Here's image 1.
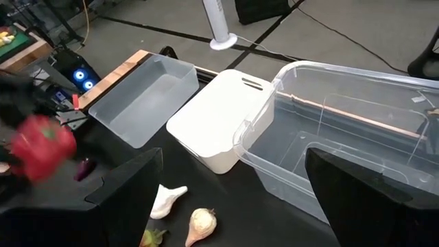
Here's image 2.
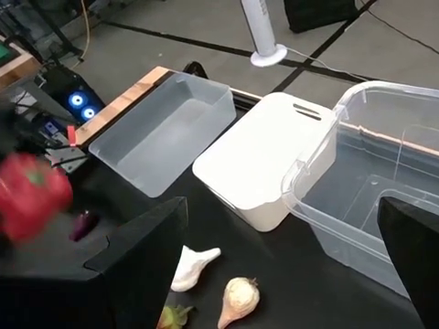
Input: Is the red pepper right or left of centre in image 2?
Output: left
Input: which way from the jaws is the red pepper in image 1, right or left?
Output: left
